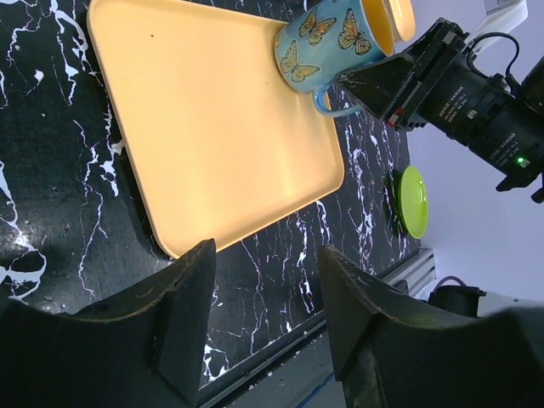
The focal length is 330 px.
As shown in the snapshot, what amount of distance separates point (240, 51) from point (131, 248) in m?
0.235

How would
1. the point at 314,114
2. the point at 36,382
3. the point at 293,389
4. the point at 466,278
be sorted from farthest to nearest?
the point at 466,278
the point at 314,114
the point at 293,389
the point at 36,382

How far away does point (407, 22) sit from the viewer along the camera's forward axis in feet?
2.375

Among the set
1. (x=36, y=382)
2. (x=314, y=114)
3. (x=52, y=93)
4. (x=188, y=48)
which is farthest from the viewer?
(x=314, y=114)

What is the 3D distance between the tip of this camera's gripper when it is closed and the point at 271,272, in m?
0.223

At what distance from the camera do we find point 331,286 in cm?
11.8

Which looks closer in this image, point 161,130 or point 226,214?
point 161,130

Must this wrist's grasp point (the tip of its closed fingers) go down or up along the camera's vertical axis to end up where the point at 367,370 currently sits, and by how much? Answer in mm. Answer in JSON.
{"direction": "down", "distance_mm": 19}

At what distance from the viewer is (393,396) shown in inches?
2.67

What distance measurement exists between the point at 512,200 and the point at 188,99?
0.692m

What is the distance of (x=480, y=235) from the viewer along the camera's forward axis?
0.726 metres

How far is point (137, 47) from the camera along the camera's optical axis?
0.866ft

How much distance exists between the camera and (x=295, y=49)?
1.213ft

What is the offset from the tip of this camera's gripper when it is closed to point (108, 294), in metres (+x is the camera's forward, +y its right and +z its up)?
(0.086, -0.116, -0.043)

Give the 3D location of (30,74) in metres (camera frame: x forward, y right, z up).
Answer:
(0.210, -0.156, 0.085)

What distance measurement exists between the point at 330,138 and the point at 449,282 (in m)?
0.547

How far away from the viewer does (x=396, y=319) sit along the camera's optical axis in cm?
6.4

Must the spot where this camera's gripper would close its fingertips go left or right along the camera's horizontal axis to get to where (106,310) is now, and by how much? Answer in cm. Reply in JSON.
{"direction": "left", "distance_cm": 3.3}

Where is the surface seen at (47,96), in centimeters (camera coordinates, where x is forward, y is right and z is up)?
(21.6, -14.9, 7.3)

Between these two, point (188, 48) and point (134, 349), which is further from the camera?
point (188, 48)

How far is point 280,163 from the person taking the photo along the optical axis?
0.387 m

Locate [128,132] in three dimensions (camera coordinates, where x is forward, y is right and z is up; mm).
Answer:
(252, -110, 57)

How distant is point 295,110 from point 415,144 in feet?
1.492

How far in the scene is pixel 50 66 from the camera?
219 mm

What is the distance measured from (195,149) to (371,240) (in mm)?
365

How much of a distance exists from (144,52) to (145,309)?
260 millimetres

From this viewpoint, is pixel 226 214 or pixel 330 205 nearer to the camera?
pixel 226 214
